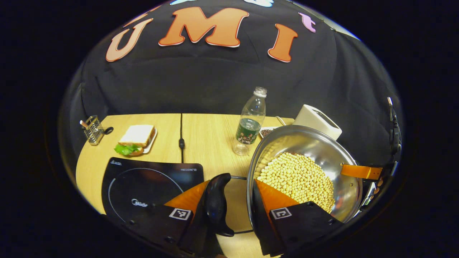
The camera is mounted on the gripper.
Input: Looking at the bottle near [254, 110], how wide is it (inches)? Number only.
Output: 2.0
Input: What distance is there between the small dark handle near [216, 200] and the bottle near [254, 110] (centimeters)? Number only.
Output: 19.6
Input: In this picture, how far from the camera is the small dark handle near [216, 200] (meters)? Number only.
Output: 0.090
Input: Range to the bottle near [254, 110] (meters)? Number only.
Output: 0.229
